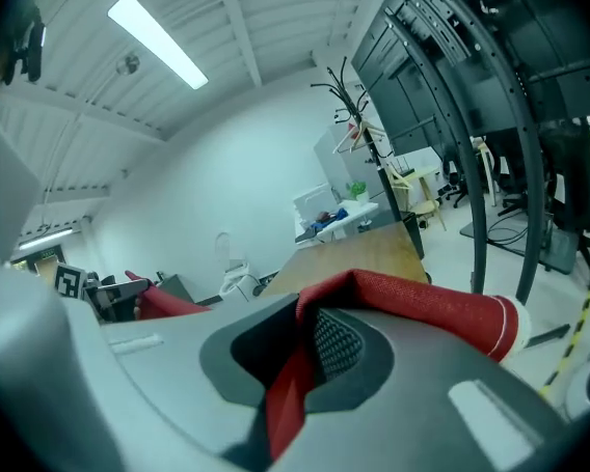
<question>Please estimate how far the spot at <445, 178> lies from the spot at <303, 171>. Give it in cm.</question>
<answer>My estimate is 203.1 centimeters.</answer>
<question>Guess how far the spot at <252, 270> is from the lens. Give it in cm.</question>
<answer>Roughly 209.6 centimeters.</answer>
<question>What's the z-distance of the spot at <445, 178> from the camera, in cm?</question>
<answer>It's about 155.1 centimeters away.</answer>
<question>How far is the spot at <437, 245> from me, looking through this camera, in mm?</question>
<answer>Estimated at 1206 millimeters.</answer>
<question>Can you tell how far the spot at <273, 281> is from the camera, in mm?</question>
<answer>Around 693 millimeters.</answer>
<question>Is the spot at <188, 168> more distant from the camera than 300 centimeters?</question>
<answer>nope</answer>
